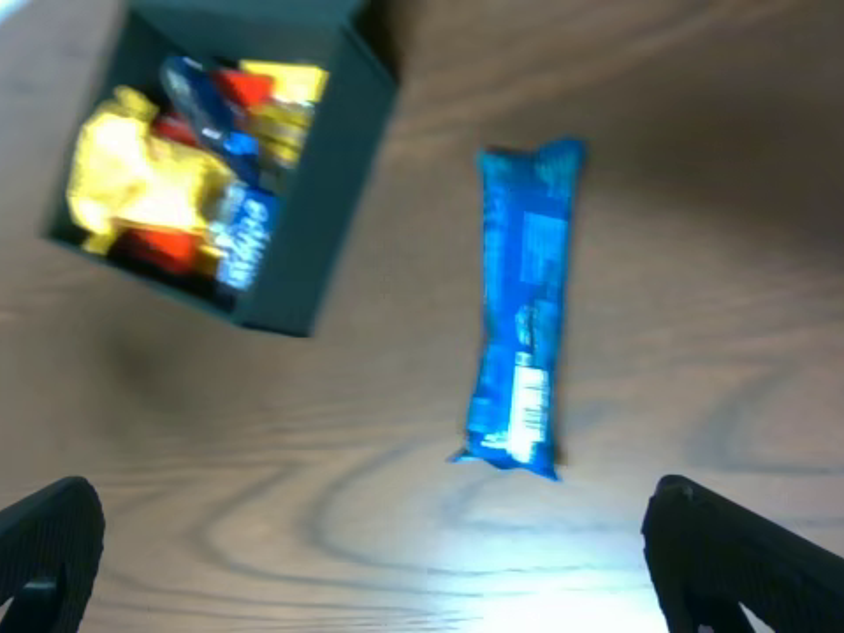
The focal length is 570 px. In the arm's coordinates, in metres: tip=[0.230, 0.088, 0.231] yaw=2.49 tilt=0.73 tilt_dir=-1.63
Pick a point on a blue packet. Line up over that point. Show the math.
Blue packet: at (530, 178)
Where the gripper would land: (564, 442)
Offset right in the picture ≈ -0.006 m
Offset up in the picture ≈ 0.138 m
Picture right, in the arm's axes = (cos(yaw), sin(yaw)) = (cos(2.49), sin(2.49)) = (-0.795, 0.606)
Picture up, in the arm's axes = (-sin(yaw), cos(yaw)) = (-0.606, -0.795)
Move = offset right * picture right + offset up * picture up = -0.006 * (-0.795, 0.606) + 0.138 * (-0.606, -0.795) = (-0.079, -0.113) m
New position = tip + move = (0.230, 0.088) + (-0.079, -0.113) = (0.151, -0.025) m
Length of the move = sqrt((-0.079)^2 + (-0.113)^2) = 0.138 m
Lined up before moving (within 0.02 m)? 0.138 >= 0.02, so no
